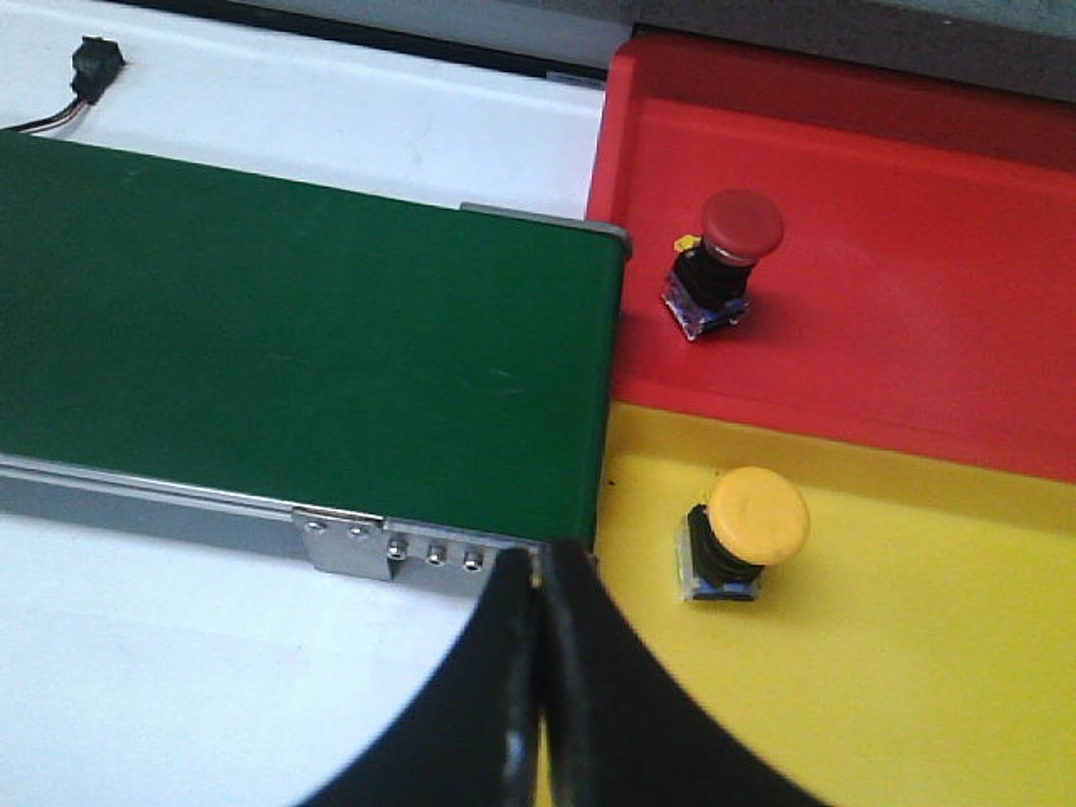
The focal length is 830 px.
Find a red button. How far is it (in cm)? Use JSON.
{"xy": [742, 219], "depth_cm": 37.3}
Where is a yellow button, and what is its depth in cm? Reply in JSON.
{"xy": [760, 520], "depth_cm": 31.0}
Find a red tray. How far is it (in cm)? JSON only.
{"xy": [910, 327], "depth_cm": 44.6}
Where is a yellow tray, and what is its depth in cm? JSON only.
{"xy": [898, 668], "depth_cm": 35.7}
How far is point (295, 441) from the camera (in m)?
0.314
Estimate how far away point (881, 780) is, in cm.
33.4
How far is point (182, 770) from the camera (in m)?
0.319
